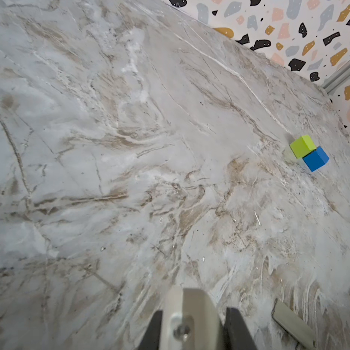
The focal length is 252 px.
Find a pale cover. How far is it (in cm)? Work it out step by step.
Position in the image: (293, 323)
Edge pixels: (274, 306), (314, 343)
Apparent size = √((314 − 274)² + (343 − 306)²) = 54 px
True size ≈ 6.6 cm
Distance = focal length × true size ÷ apparent size = 252 × 6.6 ÷ 54 = 30.8 cm
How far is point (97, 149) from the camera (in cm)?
25.3
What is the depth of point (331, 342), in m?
0.313
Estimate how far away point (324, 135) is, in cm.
61.0
